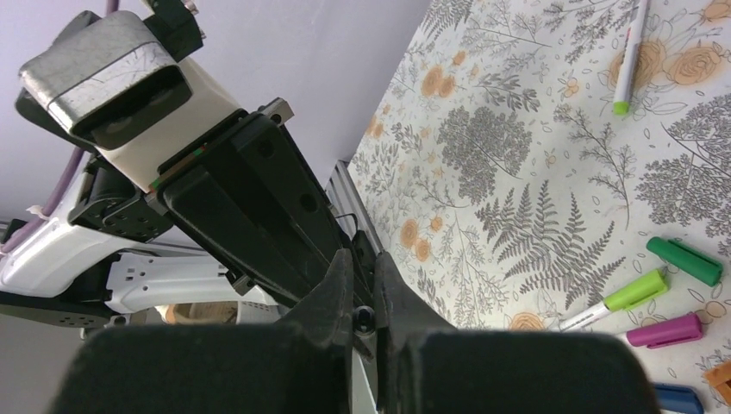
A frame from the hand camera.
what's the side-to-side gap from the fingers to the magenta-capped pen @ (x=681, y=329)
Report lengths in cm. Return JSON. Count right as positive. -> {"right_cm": 19.3}
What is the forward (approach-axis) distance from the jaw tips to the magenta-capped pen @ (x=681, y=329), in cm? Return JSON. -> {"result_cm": 0.8}
